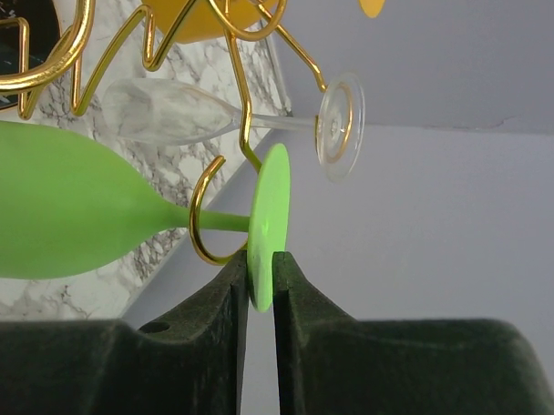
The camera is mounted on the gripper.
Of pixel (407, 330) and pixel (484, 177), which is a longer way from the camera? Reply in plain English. That's pixel (484, 177).
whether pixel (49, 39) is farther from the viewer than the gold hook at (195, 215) Yes
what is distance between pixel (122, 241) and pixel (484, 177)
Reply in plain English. Around 543 mm, point to point.
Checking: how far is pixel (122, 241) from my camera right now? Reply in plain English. Its depth is about 172 mm.
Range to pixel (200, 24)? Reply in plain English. Its depth is about 269 mm.
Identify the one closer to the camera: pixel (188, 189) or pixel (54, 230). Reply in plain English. It's pixel (54, 230).
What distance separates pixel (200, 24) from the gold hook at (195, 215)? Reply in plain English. Best guess: 186 mm.
